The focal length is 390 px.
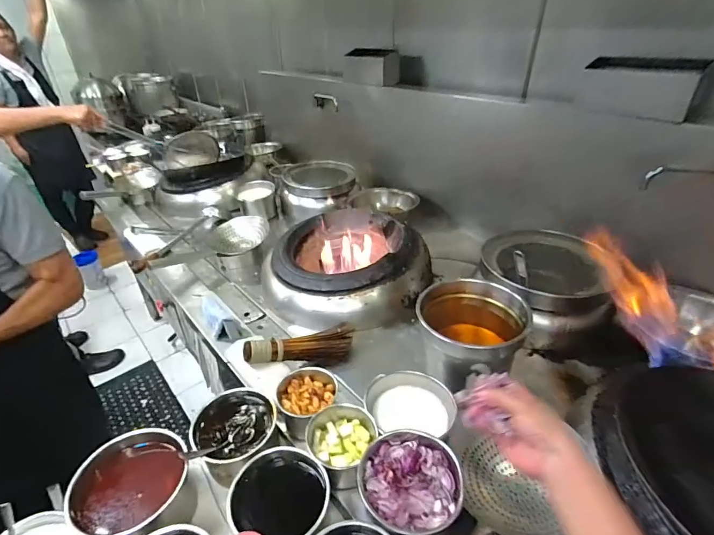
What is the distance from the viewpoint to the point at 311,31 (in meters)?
2.323

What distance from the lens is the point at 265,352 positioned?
884 mm

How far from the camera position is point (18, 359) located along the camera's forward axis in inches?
36.87

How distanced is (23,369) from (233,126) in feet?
6.733

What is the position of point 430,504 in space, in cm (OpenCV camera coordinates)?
(11.1, 36.2, 59.1)

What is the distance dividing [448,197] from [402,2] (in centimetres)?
87.9

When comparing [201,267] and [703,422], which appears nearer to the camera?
[703,422]

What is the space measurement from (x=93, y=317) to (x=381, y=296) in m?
2.218

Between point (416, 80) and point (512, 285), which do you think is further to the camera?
point (416, 80)

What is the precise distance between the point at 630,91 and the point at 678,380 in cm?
90.4

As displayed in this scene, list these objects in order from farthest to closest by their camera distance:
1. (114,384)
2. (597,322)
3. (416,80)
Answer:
(114,384), (416,80), (597,322)

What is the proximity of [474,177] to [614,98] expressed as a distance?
526mm

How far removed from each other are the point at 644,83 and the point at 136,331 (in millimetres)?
2653

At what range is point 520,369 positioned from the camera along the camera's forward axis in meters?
0.990

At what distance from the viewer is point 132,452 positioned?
634 mm

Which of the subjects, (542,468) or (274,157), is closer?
(542,468)

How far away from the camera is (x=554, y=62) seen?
1.322 meters

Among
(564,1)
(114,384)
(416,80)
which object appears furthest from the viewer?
(114,384)

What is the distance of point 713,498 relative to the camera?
23.94 inches

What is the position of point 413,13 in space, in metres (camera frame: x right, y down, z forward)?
(0.241, -1.101, 1.718)

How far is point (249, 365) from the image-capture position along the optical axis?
884mm

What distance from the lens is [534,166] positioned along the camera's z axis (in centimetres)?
138.6

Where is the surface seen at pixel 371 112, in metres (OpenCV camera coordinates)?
(0.075, -0.810, 2.061)
